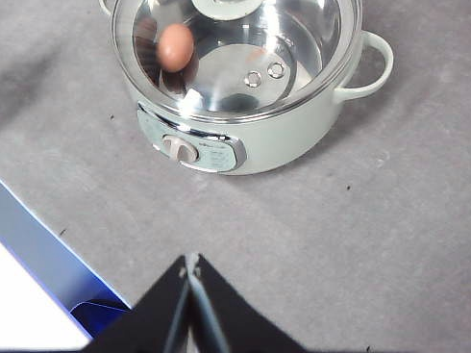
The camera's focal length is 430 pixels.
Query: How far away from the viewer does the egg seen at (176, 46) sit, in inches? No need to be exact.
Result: It's about 18 in away.
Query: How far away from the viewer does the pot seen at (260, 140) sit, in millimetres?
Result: Roughly 404 mm.
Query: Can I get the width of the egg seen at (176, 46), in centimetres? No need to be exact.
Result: My estimate is 4 cm.
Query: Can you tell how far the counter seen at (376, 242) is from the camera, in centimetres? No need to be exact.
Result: I'd estimate 45 cm.
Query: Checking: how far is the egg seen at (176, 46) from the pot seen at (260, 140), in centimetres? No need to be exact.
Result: My estimate is 15 cm.
